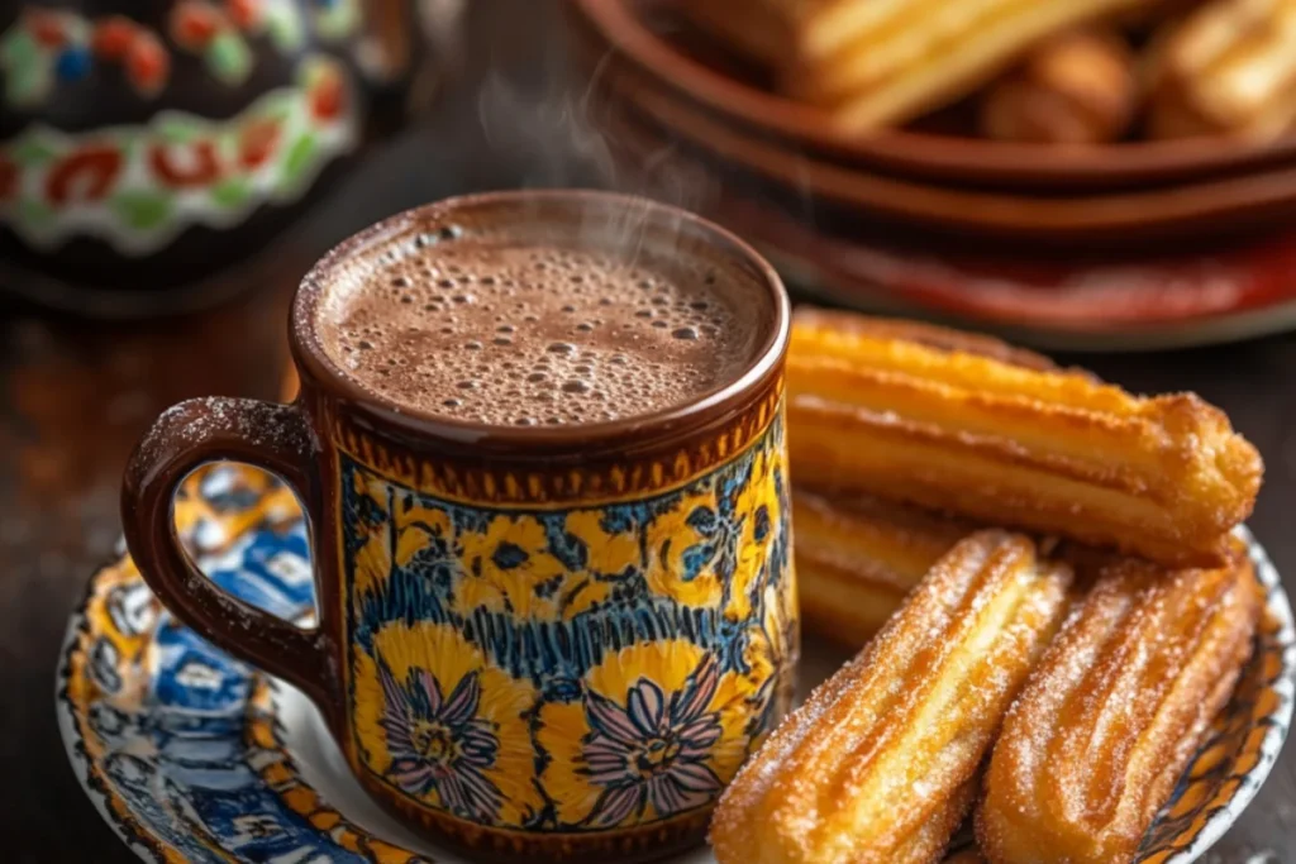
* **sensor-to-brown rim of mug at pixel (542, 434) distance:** 36 centimetres
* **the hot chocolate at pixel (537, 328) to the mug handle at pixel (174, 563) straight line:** 8 centimetres
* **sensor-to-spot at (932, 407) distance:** 44 centimetres
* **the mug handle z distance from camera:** 40 centimetres
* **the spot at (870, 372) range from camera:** 45 centimetres
